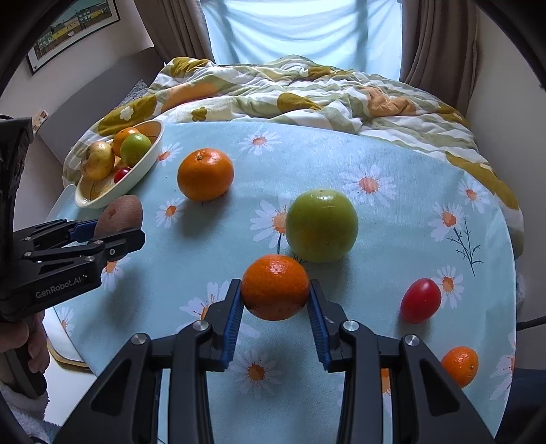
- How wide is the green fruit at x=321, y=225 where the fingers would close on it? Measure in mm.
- 51 millimeters
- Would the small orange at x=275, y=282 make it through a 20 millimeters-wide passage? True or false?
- False
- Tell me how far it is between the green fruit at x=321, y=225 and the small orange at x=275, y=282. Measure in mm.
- 51 millimeters
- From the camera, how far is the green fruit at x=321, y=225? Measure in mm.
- 131 millimeters
